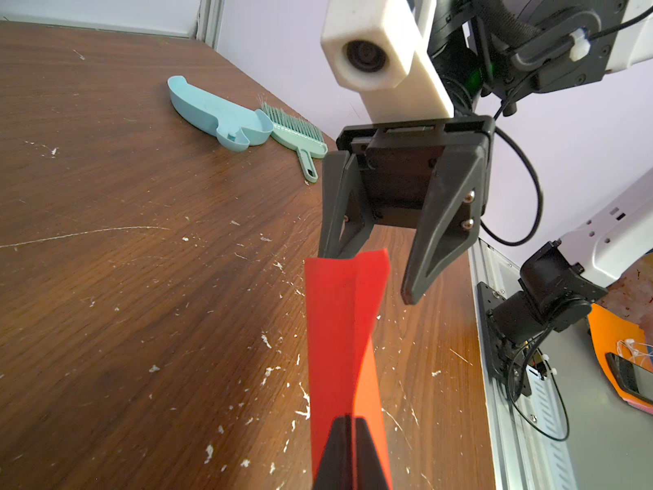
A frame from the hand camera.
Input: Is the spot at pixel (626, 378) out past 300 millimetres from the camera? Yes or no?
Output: Yes.
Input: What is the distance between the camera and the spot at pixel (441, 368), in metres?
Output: 0.310 metres.
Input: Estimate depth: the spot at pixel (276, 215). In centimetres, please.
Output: 35.2 centimetres.
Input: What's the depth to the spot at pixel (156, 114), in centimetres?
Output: 37.7 centimetres.
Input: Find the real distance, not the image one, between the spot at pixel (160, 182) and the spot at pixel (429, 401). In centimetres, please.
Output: 35.1 centimetres.
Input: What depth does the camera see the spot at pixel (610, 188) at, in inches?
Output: 20.5 inches.
